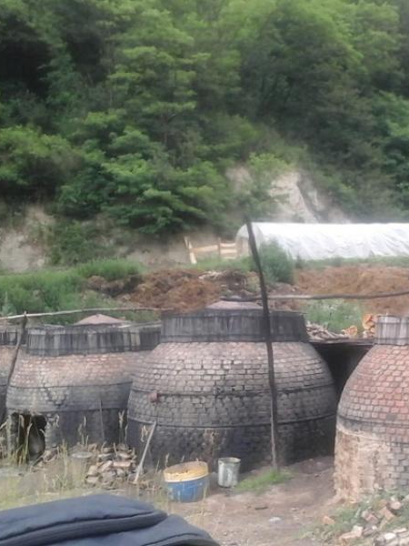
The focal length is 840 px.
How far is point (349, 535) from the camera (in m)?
7.785
